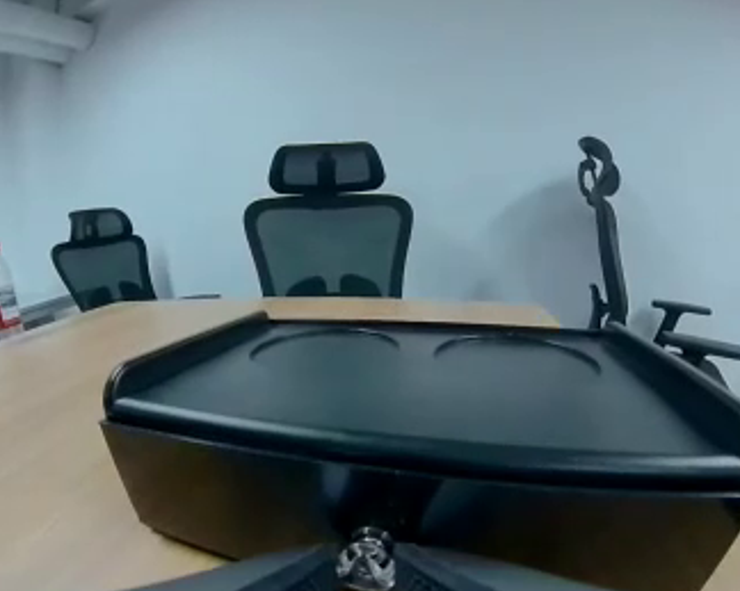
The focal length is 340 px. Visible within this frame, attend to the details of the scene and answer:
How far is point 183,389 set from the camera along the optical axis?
0.422ft

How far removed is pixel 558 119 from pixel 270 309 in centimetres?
134.6

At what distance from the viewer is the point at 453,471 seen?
94 mm

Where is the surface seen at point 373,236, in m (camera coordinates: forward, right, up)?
(1.149, 0.011, 0.194)

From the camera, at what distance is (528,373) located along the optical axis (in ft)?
0.445

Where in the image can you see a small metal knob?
[364,562]

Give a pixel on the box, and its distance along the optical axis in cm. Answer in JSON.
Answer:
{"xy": [428, 400], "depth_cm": 11.9}

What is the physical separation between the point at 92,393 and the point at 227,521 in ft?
1.048

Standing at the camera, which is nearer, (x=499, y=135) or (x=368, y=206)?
(x=368, y=206)

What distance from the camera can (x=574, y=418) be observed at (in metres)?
0.107

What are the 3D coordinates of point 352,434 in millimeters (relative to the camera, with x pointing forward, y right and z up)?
(103, -5, -44)

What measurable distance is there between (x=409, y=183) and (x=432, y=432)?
149.7 centimetres

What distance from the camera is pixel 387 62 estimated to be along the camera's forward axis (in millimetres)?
1431

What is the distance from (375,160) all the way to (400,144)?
42.3 cm

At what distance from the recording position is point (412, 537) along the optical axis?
3.78 inches

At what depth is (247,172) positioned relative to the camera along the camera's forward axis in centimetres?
168.9

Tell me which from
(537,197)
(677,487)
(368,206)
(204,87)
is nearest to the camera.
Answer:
(677,487)

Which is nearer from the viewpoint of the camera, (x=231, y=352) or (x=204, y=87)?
(x=231, y=352)

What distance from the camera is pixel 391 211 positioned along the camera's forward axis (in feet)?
3.815
